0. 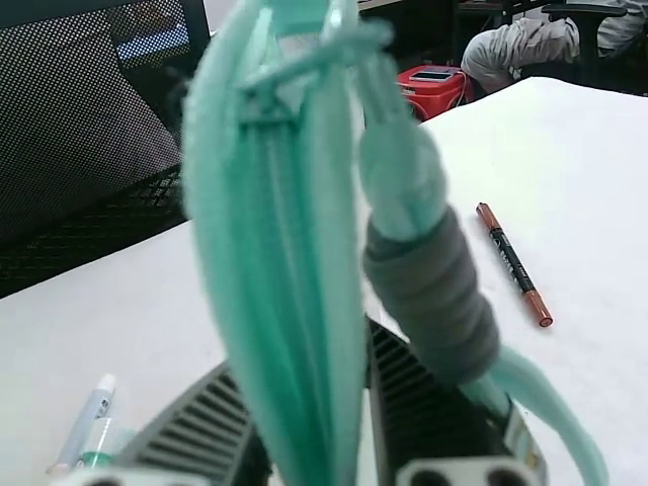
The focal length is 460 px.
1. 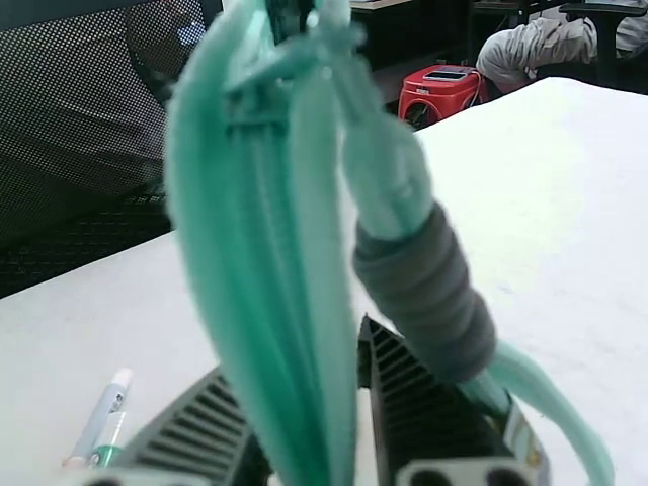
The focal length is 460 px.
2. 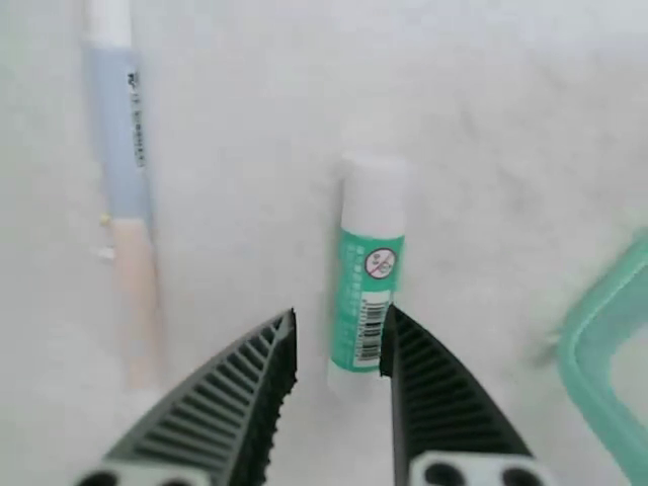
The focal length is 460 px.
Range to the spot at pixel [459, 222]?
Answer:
0.150 m.
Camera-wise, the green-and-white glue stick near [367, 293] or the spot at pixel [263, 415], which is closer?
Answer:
The spot at pixel [263, 415].
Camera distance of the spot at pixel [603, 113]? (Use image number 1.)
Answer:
0.541 m.
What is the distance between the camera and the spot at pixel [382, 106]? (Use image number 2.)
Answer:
0.139 m.
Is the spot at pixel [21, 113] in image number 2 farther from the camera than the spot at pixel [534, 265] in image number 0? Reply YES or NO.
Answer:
NO.
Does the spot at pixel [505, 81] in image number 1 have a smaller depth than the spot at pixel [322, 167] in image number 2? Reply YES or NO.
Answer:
NO.
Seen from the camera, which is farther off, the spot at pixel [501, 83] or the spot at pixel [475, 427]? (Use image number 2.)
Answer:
The spot at pixel [501, 83].
